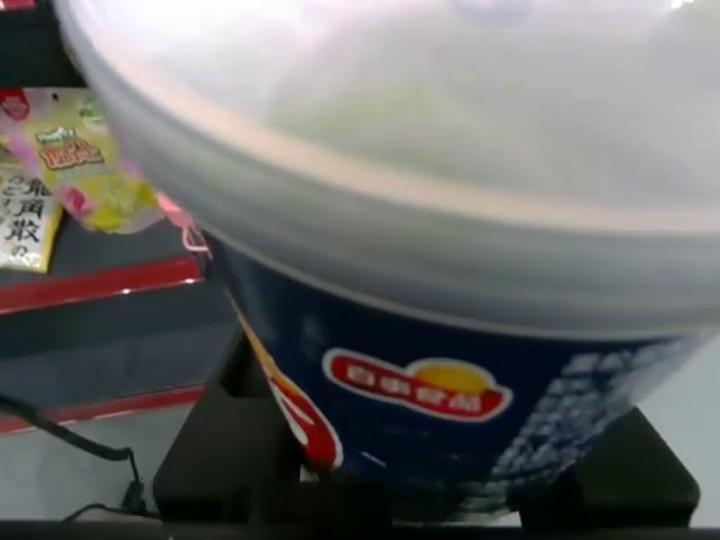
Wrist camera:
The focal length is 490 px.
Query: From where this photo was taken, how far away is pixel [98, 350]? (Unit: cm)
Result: about 101.2 centimetres
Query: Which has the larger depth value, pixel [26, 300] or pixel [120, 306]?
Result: pixel [120, 306]
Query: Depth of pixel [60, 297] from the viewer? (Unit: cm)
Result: about 67.4 centimetres
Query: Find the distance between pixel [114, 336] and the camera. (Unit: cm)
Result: about 102.3 centimetres
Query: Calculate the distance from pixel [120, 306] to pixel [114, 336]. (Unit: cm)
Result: about 6.4 centimetres
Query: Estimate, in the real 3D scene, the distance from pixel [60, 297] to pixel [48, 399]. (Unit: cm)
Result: about 42.6 centimetres
